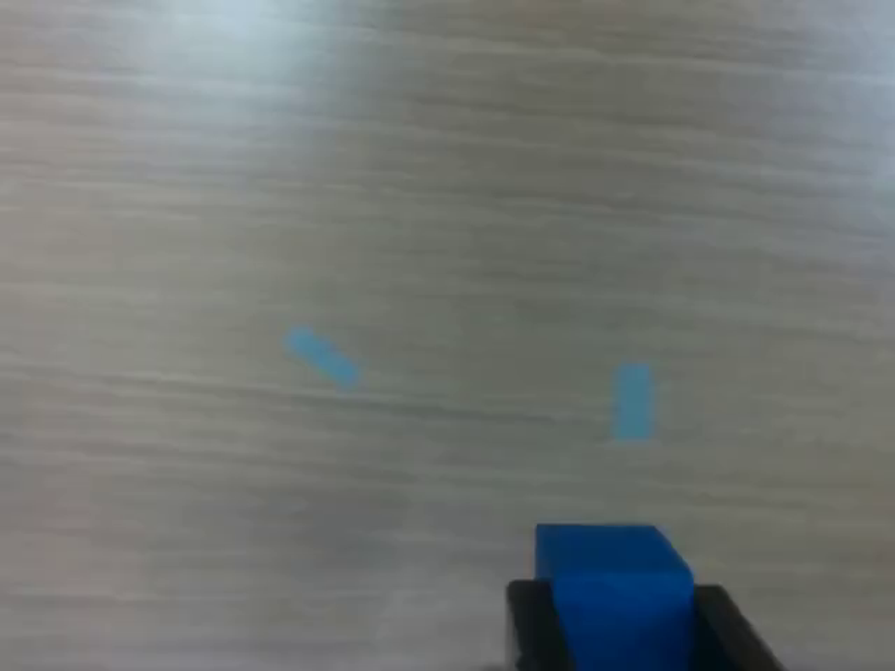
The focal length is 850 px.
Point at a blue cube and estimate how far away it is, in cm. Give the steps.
Position in the image: (623, 586)
Opposite edges: (554, 597), (692, 597)
Span in pixels = 692 − 554 = 138 px
Actual span ≈ 2.4 cm
Distance from the camera = focal length × actual span / span in pixels = 850 × 2.4 / 138 = 14.8 cm
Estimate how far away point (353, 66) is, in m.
0.234
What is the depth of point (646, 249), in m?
0.244
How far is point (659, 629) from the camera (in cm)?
14.7
